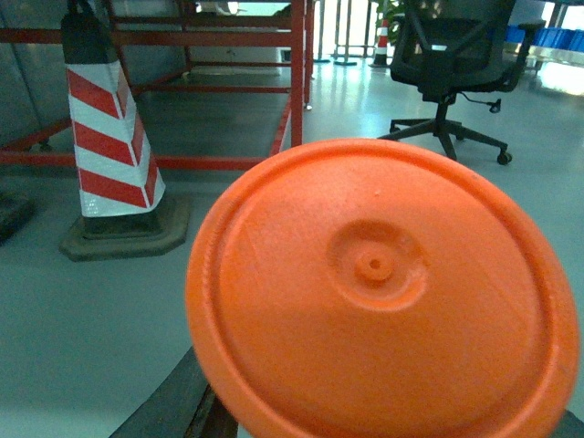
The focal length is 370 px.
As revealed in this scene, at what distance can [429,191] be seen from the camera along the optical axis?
0.067m

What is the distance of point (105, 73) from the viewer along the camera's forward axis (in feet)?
3.097

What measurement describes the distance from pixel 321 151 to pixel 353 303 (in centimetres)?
2.9

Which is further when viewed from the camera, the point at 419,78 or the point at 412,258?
the point at 419,78

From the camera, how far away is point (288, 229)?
0.068 m

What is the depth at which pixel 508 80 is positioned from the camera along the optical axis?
1.621 m

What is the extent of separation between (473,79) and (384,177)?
1681mm

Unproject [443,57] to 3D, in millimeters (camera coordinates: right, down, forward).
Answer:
(569, -675, 1445)

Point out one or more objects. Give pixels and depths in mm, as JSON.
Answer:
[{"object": "capacitor", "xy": [383, 292], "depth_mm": 69}]

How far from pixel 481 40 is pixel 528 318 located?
173.2 centimetres

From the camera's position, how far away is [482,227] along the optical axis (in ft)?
0.213

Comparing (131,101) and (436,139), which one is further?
(436,139)

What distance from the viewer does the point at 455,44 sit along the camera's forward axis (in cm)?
142.3

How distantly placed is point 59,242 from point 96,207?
0.662ft

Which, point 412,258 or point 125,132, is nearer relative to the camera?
point 412,258

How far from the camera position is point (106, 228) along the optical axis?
1102mm

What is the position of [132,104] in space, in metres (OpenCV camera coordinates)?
(-0.488, -0.362, 1.075)

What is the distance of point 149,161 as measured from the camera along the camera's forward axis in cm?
114.6
